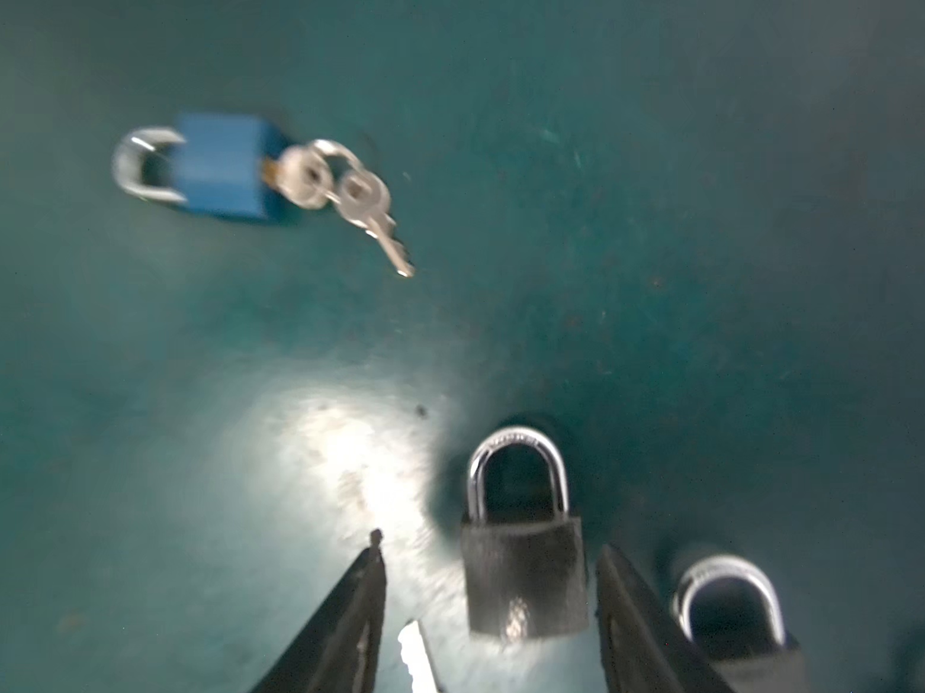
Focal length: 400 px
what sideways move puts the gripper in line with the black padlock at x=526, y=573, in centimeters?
Should be 1.0 centimeters right.
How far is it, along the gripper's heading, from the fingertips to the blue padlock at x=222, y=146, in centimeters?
Roughly 5.7 centimeters ahead of the tips.
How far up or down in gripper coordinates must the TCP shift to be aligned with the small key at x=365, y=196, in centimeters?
The gripper should go 7.2 centimeters up.
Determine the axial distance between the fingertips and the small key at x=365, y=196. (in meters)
0.056 meters in the pointing direction.
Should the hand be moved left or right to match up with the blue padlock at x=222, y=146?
Confirmed: left.
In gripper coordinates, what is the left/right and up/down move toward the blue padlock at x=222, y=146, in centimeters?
Shift 7.0 centimeters left and 8.3 centimeters up.
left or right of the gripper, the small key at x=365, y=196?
Left!
